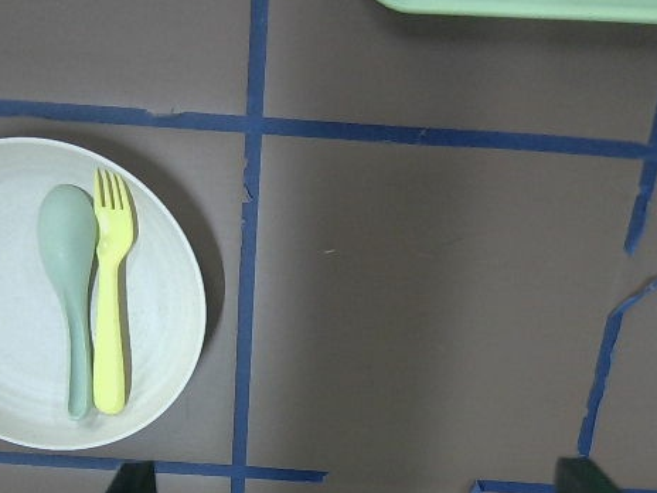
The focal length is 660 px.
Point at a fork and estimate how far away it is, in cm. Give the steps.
Pixel: (113, 204)
Edge pixels: (113, 173), (113, 412)
Size in pixels = 412 - 173 = 239 px
Physical size: about 15.3 cm
Depth = focal length * physical size / size in pixels = 660 * 15.3 / 239 = 42.3 cm
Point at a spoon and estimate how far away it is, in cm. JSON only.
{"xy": [65, 224], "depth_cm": 39.8}
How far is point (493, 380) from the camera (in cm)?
44.2
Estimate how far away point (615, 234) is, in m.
0.41
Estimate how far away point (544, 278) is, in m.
0.42
